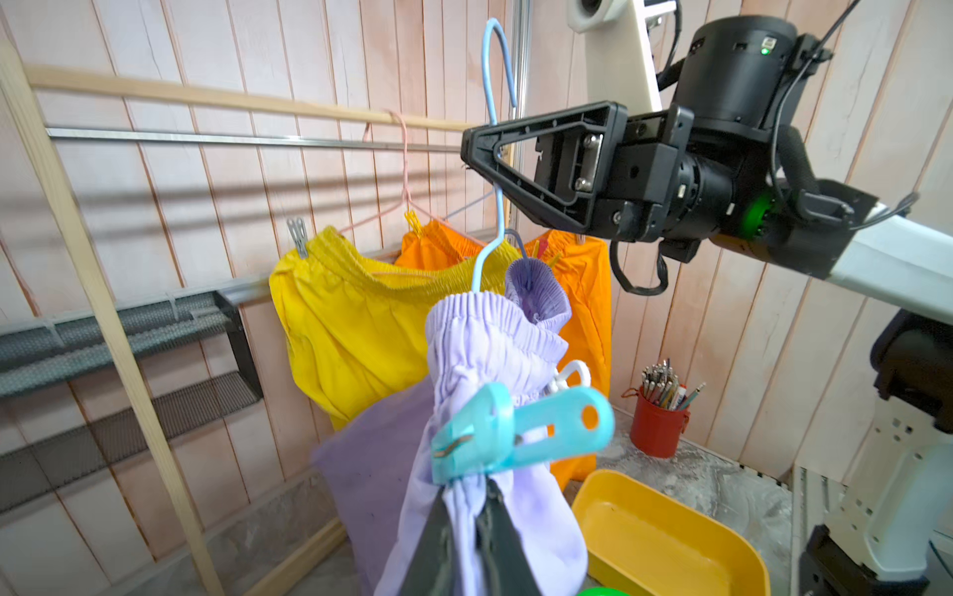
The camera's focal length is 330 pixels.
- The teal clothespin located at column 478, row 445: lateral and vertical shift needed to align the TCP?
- right 2 mm / up 20 mm
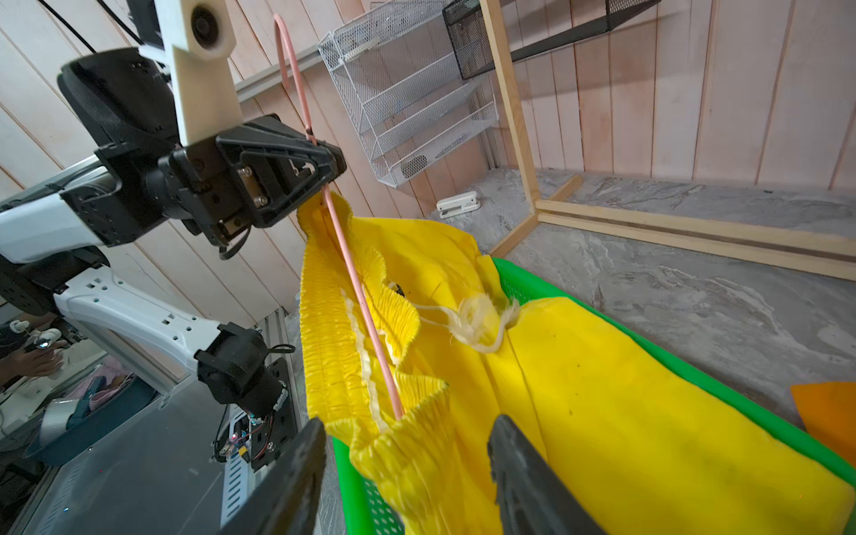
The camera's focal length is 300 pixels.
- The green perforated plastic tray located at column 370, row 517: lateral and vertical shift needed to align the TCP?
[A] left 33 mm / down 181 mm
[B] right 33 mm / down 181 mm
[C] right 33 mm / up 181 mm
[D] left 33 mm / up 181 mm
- [A]
